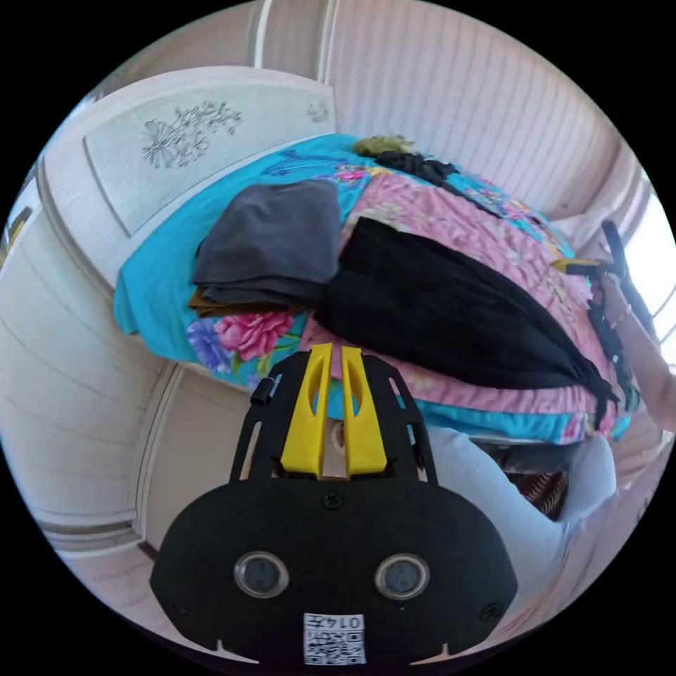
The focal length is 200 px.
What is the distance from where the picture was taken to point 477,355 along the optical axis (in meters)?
0.311

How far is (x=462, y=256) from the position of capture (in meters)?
0.404

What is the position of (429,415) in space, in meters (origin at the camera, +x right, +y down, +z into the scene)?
(0.159, 0.129, 0.326)

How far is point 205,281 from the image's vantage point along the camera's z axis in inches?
12.26

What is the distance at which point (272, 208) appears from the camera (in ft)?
1.113

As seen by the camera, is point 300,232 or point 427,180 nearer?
point 300,232

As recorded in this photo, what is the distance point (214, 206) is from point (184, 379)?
0.892m

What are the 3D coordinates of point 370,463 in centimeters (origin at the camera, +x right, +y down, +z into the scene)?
(1.0, 4.1, 6.1)

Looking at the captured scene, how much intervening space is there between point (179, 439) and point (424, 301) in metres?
1.213

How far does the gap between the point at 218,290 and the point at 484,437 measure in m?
0.608

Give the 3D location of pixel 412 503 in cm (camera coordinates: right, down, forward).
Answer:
(2.1, 4.6, 4.4)

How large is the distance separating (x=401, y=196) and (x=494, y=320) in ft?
1.864

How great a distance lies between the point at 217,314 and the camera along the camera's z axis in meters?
0.319

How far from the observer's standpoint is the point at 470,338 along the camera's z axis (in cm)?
32.0

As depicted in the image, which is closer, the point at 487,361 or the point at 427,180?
the point at 487,361

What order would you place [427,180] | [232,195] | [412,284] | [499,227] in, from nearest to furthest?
[412,284] → [232,195] → [499,227] → [427,180]

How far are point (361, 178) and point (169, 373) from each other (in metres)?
1.347

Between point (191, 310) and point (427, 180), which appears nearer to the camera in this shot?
point (191, 310)

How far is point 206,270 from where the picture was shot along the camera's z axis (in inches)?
12.36

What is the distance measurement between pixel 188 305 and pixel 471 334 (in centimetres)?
53.3

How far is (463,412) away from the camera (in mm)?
314

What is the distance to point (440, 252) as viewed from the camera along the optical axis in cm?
40.5

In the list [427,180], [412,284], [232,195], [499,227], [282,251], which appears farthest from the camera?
[427,180]
